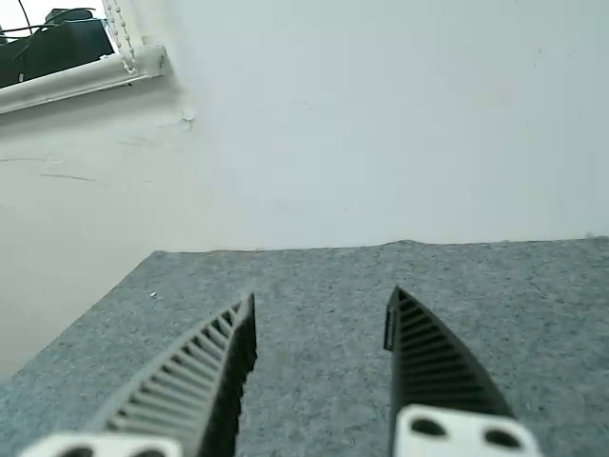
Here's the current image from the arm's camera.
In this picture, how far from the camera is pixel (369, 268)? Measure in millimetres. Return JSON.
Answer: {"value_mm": 480}
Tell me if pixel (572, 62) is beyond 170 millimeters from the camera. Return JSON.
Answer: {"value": true}
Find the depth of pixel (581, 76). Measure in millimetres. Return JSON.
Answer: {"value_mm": 377}
